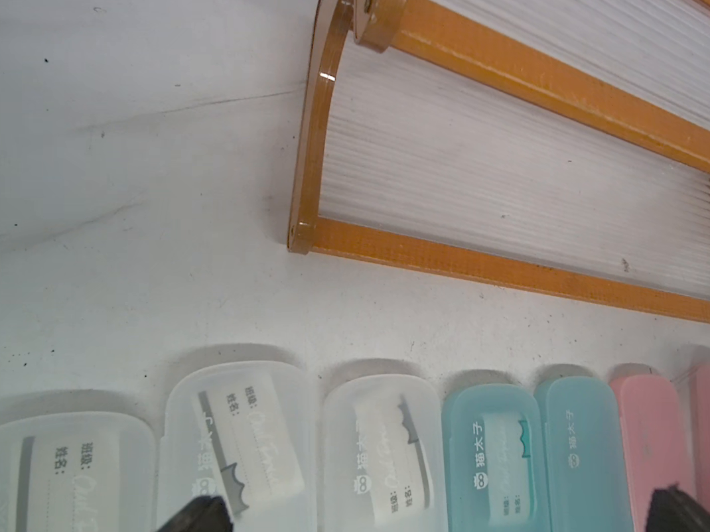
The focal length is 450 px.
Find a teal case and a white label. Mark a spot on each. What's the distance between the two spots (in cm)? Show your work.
Teal case: at (592, 523), depth: about 32.8 cm
White label: at (393, 475), depth: about 28.0 cm
Difference across the image: about 15.3 cm
Depth difference = 32.8 - 28.0 = 4.8 cm
Total distance = sqrt(difference across the image^2 + depth difference^2) = sqrt(15.3^2 + 4.8^2) = 16.0 cm
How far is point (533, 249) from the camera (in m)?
0.375
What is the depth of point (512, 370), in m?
0.344
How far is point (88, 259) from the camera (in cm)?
23.4
